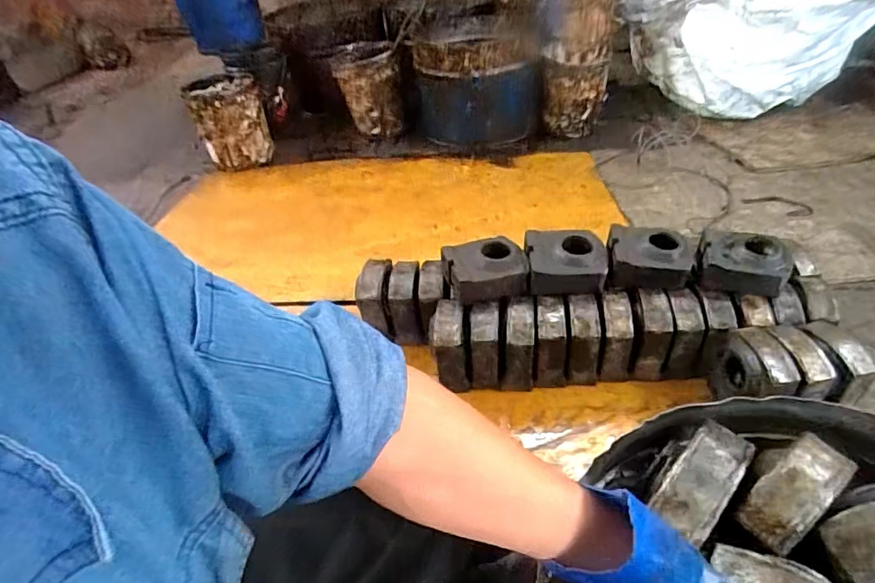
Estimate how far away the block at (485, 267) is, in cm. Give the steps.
Opposite edges: (447, 280), (528, 263)
True size ≈ 19.7 cm
Size in the image = √((528 − 447)² + (280 − 263)²) = 83 px
Focal length ≈ 490 px
Distance from the camera = focal length × true size / size in the image = 490 × 19.7 / 83 = 116.3 cm
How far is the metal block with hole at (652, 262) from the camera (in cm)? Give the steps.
Opposite edges: (609, 258), (695, 258)
True size ≈ 20.4 cm
Size in the image = 695 − 609 = 86 px
Distance from the camera = focal length × true size / size in the image = 490 × 20.4 / 86 = 116.2 cm
